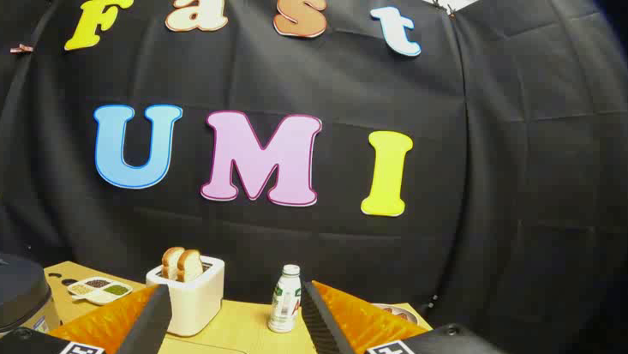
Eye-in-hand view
For this image, is the camera closer to the surface at (39,273) or not, when compared with the surface at (307,175)? Write 1 for yes and 0 for no.
1
How far is the surface at (235,152) to the surface at (284,58)? Roughly is fine.
41 cm
Does the surface at (235,152) lie beyond 40 cm of the camera? Write 1 for yes and 0 for no.
1
What is the depth value of the surface at (253,207)? Roughly is fine.
83 cm
What is the depth value of the surface at (108,31)? Roughly is fine.
70 cm
I need to know: is the surface at (284,58) over 180 cm from the camera? Write 1 for yes and 0 for no.
0
Distance of the surface at (245,210) from the lens? Roughly is fine.
82 cm
